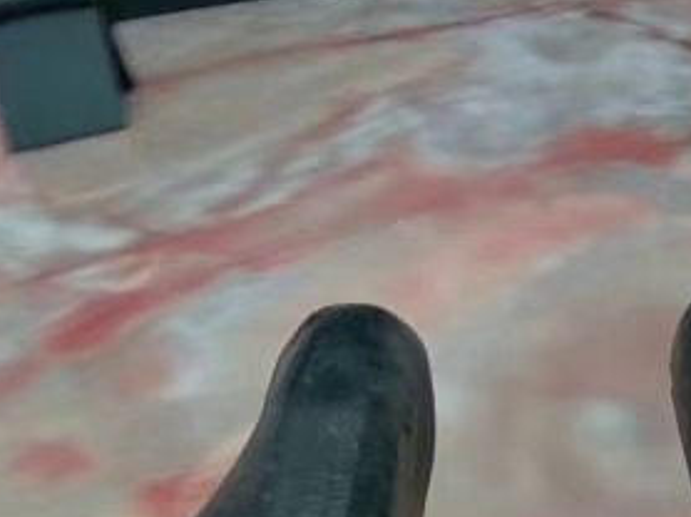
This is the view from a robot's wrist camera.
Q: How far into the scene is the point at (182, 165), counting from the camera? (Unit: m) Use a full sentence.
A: The z-distance from the camera to the point at (182, 165) is 0.50 m.
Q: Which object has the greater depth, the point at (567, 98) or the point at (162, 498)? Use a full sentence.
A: Of the two, the point at (567, 98) and the point at (162, 498), the farther is the point at (567, 98).
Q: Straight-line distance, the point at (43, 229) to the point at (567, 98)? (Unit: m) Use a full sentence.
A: From the point at (43, 229) to the point at (567, 98) it is 0.25 m.
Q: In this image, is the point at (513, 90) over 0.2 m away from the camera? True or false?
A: True
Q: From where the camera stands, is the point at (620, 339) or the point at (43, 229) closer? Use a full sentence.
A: For the point at (620, 339) versus the point at (43, 229), closer to the camera is the point at (620, 339).
